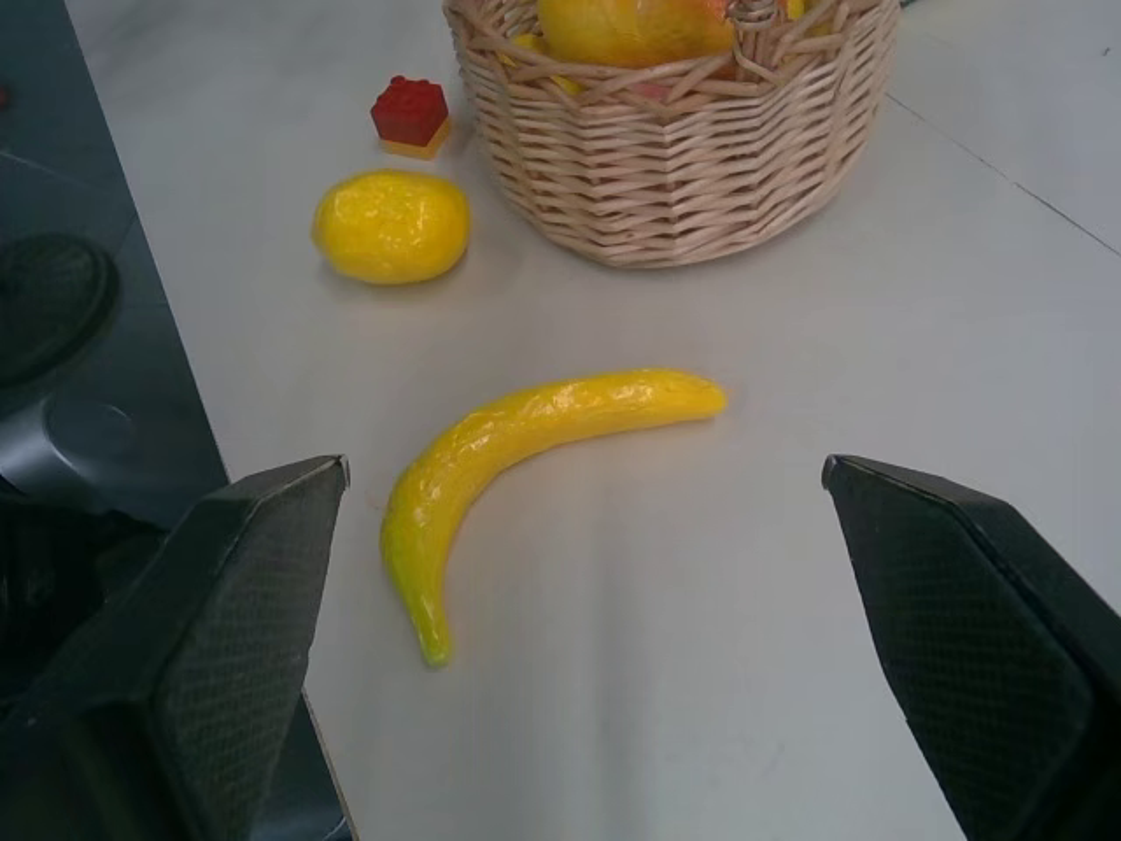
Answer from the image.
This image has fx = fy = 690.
Q1. Tapping the lemon on its left edge sends it which way, toward the centre or away from the centre of the image?
A1. toward the centre

Q2. Is a small rightward camera yaw a good way to centre the lemon?
A2. no

